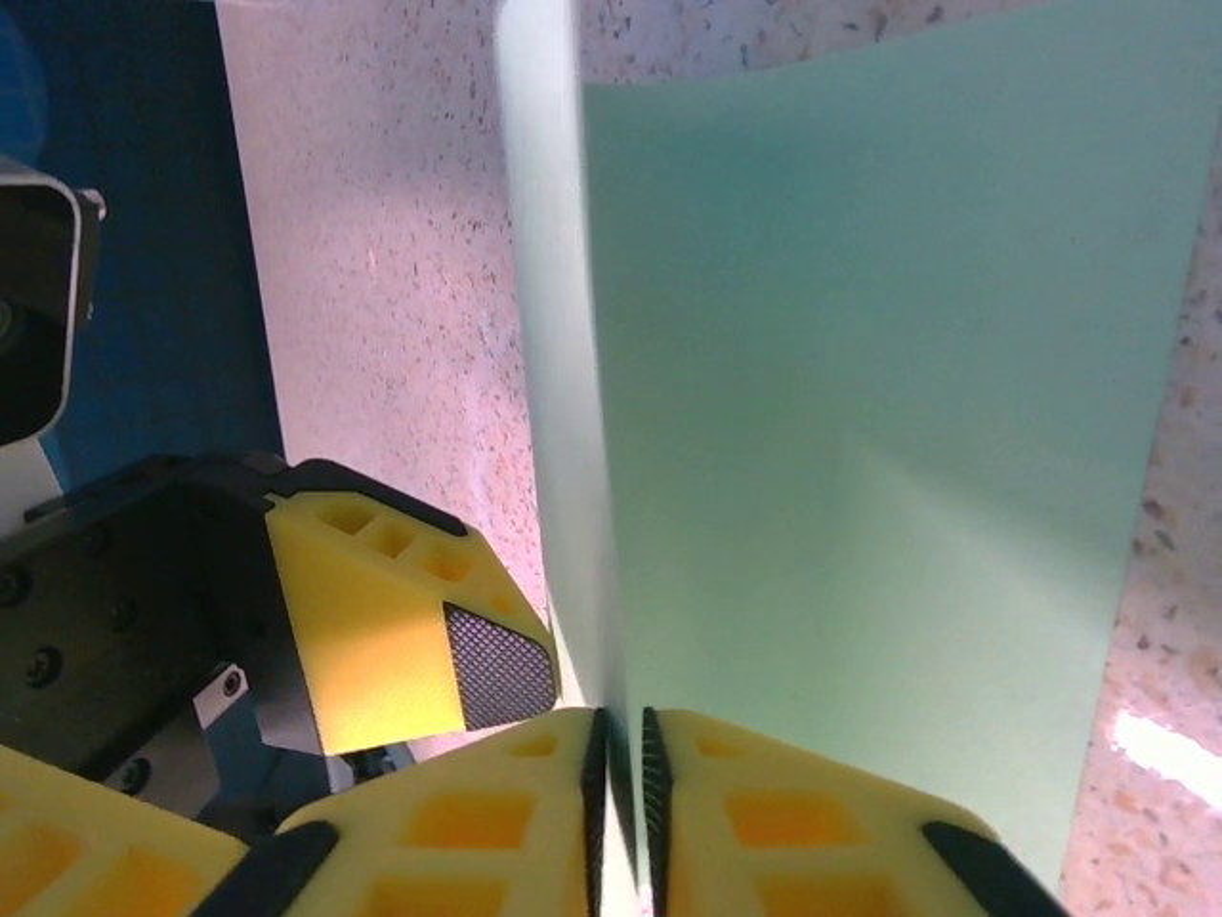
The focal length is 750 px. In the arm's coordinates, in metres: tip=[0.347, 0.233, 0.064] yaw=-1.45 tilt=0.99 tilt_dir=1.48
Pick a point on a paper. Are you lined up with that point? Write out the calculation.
Paper: at (862, 381)
Spot straight below the gripper: (911, 618)
Gap right in the image: about -0.013 m
Gap up in the image: about 0.038 m
Image right, in the arm's axes = (cos(yaw), sin(yaw)) = (cos(-1.45), sin(-1.45)) = (0.121, -0.993)
Image up, in the arm's axes = (-sin(yaw), cos(yaw)) = (0.993, 0.121)
Move = gap right * image right + gap up * image up = -0.013 * (0.121, -0.993) + 0.038 * (0.993, 0.121) = (0.036, 0.018) m
Target = tip + move = (0.347, 0.233) + (0.036, 0.018) = (0.383, 0.251) m
Length of the move = sqrt(0.036^2 + 0.018^2) = 0.040 m
Lined up (within 0.02 m)? 0.040 >= 0.02, so no
